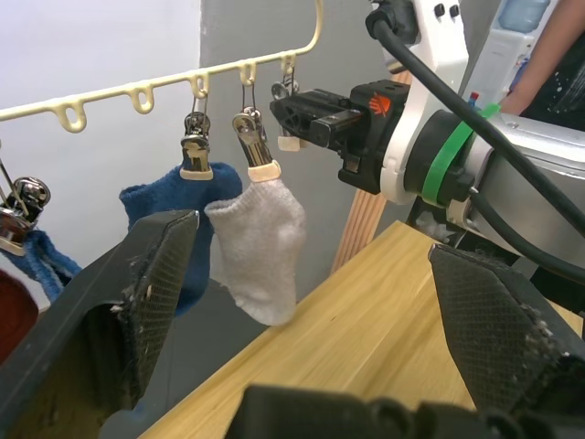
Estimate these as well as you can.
| lens-to-spot at pixel [471, 208] distance | 16.1 centimeters. |
| measured depth of the spot at pixel [276, 254] | 27.5 centimeters. |
| the spot at pixel [441, 272] camera range | 9.9 centimeters. |
| farther from camera (the spot at pixel [443, 54] vs the spot at pixel [381, 373]) | The spot at pixel [381, 373]. |
